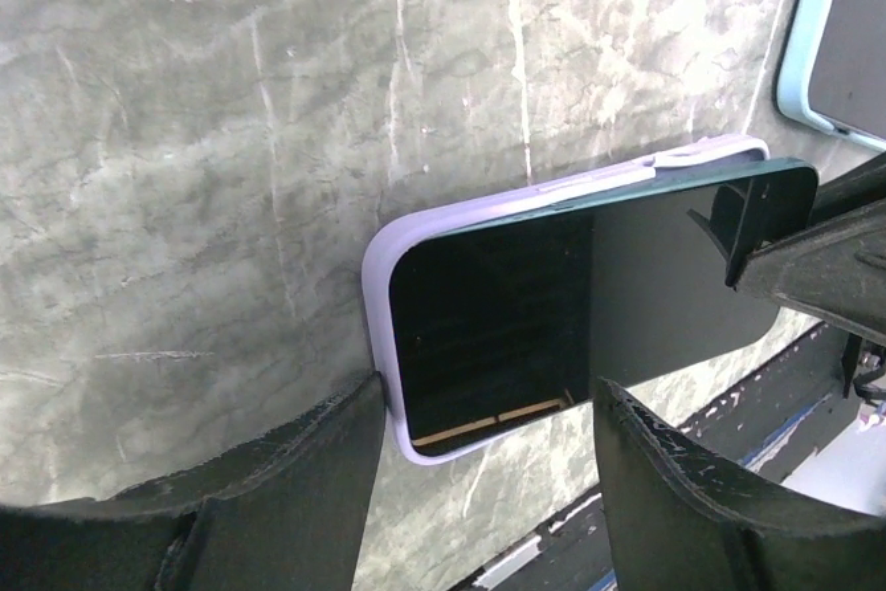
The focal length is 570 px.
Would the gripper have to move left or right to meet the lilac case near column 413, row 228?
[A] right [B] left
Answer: [B]
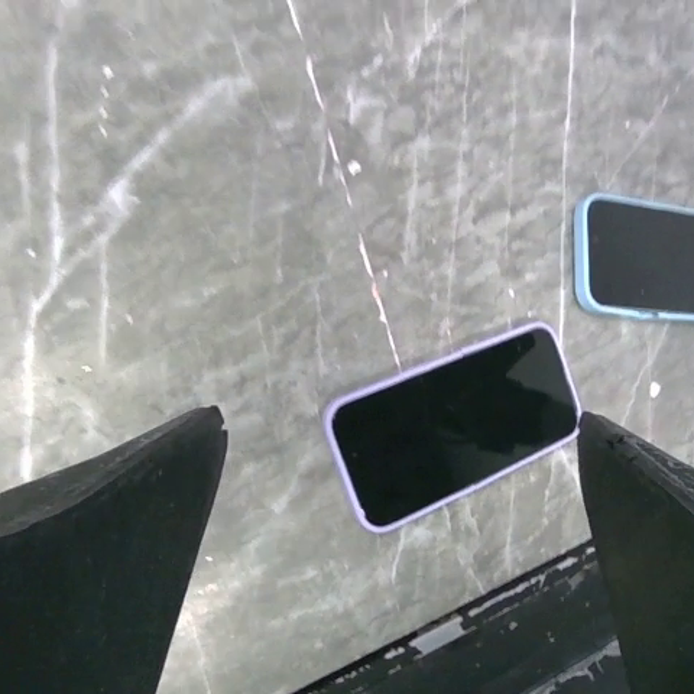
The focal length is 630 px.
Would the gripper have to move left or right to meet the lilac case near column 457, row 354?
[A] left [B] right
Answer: [B]
